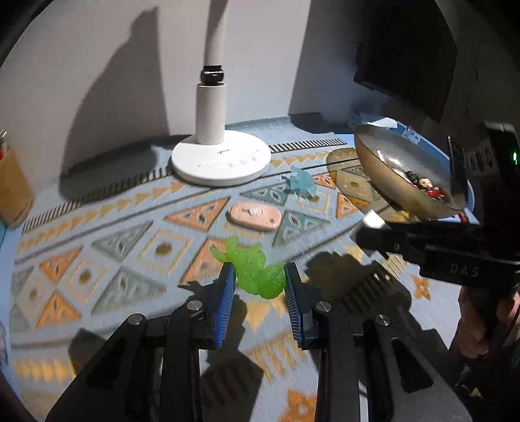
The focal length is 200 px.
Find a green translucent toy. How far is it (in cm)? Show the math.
Position in the image: (266, 281)
Edges: (236, 279), (261, 251)
Apparent span = √((261 - 236)² + (279 - 251)²) = 38 px
True span ≈ 2.3 cm
Distance from the camera = focal length × true span / apparent span = 200 × 2.3 / 38 = 12.1 cm
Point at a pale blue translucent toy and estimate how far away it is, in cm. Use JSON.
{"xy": [300, 182], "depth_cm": 26.0}
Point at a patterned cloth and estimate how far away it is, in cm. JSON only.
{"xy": [116, 257], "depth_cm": 16.9}
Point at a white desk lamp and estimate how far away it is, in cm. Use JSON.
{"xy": [217, 157], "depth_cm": 28.1}
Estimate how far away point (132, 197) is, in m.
0.231
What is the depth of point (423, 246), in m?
0.091
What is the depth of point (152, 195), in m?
0.236
